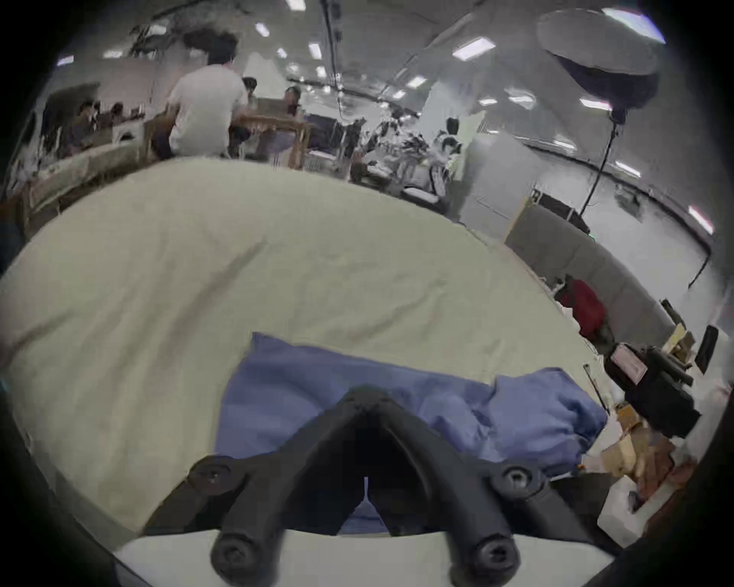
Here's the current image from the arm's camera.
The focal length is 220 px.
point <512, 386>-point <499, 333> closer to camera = point <512, 386>
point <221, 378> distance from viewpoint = 0.155 metres
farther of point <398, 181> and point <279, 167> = point <398, 181>
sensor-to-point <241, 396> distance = 0.149 metres
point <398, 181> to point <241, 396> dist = 3.928 metres
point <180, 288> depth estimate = 0.199 metres
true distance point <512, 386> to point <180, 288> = 0.463 metres
